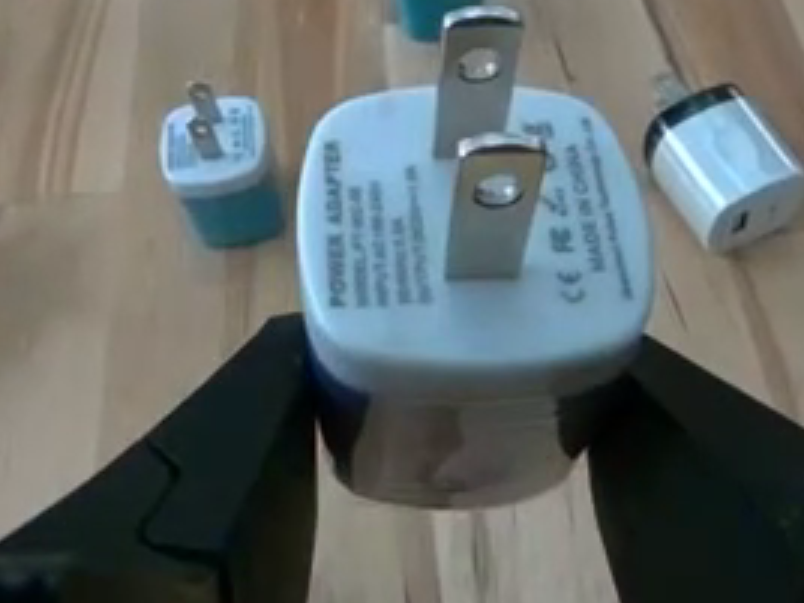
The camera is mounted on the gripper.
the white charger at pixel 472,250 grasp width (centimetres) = 2.8
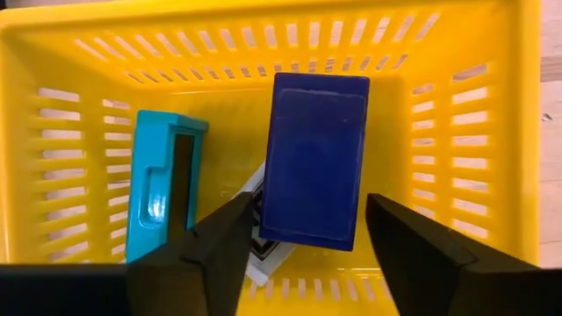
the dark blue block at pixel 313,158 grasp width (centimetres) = 3.1
